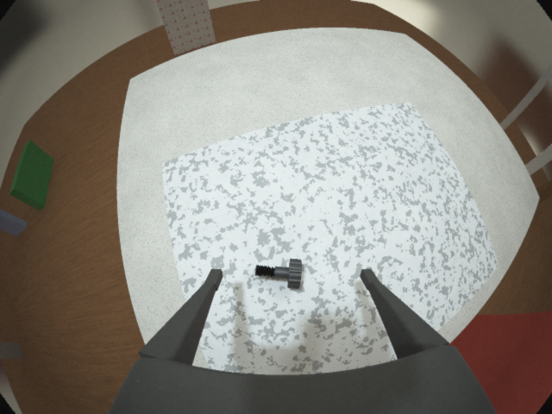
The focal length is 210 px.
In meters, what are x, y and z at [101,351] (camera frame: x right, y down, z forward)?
(-1.079, 0.893, 0.721)

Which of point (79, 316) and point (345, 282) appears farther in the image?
point (79, 316)

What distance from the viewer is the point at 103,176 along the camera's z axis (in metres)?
1.151

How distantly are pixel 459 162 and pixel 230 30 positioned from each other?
2883mm

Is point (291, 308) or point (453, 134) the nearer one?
point (291, 308)

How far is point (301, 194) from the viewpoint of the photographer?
195 millimetres

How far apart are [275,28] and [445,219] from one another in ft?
9.174

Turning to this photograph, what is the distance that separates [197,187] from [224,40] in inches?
99.73

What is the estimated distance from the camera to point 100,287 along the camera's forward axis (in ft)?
2.866

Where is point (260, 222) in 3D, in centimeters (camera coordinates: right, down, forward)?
(-1.4, 1.4, 18.5)

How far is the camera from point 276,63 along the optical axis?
28.0 cm

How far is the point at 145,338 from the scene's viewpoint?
14.4 cm

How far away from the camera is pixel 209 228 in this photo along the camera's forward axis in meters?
0.184

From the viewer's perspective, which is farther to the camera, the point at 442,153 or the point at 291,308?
the point at 442,153

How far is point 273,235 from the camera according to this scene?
0.594ft

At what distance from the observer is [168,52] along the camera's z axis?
178.6 cm

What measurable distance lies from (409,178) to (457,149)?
0.451 feet
